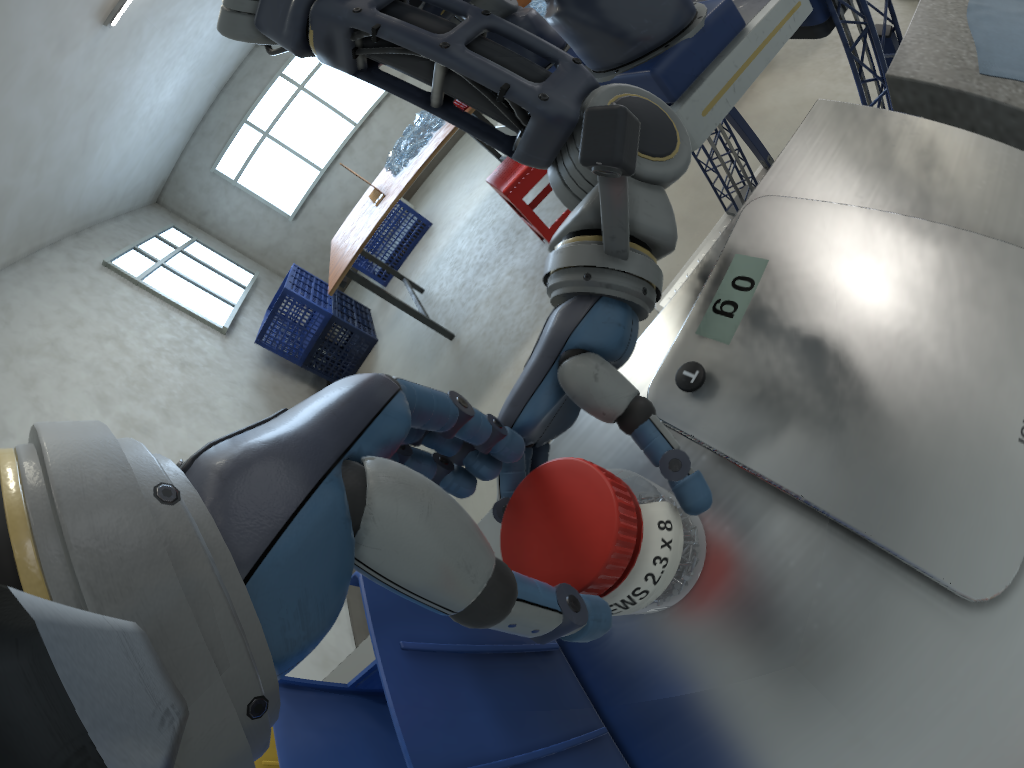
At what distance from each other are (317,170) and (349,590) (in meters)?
4.43

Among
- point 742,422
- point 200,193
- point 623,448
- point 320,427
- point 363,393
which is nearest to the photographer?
point 320,427

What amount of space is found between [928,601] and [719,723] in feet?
0.36

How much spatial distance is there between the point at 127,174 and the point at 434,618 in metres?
4.46

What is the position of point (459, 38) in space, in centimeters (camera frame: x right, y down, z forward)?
(-2.9, -19.2, 17.5)

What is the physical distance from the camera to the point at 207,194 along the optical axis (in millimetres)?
3603

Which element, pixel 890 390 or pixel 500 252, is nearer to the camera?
pixel 890 390

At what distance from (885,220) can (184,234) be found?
513.9 centimetres

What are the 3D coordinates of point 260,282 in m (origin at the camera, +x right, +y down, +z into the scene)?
(-2.783, -1.123, 3.942)

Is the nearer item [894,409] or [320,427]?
[320,427]

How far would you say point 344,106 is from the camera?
3.77 meters

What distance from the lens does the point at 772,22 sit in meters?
0.26

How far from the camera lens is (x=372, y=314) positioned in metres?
3.52

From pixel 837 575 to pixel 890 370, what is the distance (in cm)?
9.4

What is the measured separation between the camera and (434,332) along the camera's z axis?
2417 millimetres

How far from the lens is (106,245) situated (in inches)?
83.52

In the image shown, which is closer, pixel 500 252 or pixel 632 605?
pixel 632 605

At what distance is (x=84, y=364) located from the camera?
138.1 centimetres

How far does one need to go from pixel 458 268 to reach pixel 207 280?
2.53 metres

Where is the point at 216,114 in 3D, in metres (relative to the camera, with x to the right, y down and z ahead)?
(-3.345, -3.051, 3.173)

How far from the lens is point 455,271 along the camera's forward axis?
2603 mm

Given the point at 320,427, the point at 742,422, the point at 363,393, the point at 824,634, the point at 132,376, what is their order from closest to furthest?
the point at 320,427, the point at 363,393, the point at 824,634, the point at 742,422, the point at 132,376

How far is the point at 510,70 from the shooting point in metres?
0.19
